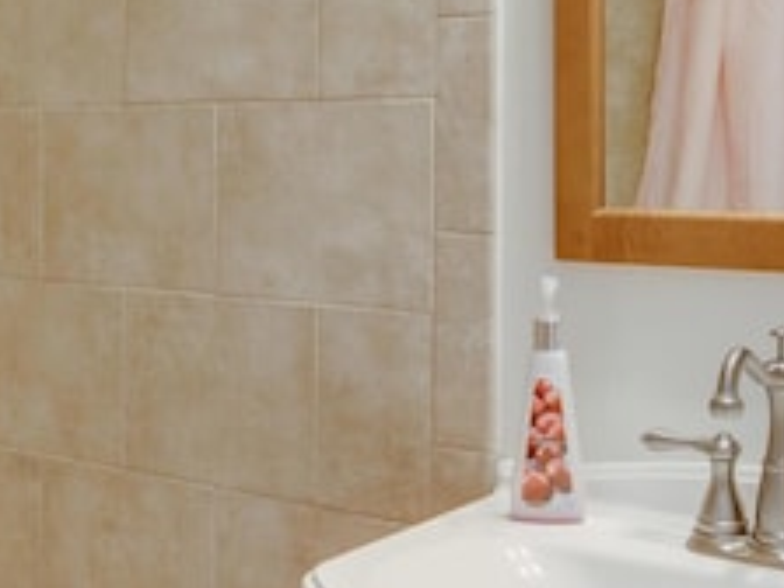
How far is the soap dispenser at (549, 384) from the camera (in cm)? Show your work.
Endpoints: (546, 276), (546, 522)
Physical span ≈ 23.7 cm
Span in the image = 522 − 276 = 246 px
Focal length ≈ 1370 px
Depth = focal length × physical span / span in the image = 1370 × 23.7 / 246 = 132.0 cm
